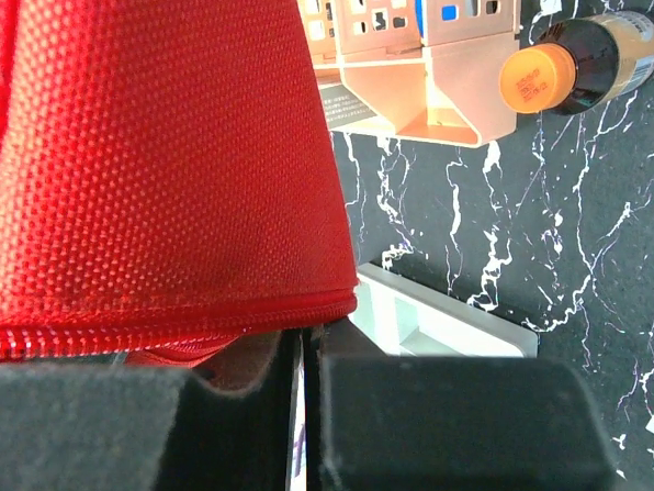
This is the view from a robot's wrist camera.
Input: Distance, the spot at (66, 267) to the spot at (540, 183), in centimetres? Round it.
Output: 31 centimetres
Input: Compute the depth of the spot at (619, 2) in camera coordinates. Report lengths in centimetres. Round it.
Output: 23 centimetres
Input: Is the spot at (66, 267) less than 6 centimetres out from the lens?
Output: No
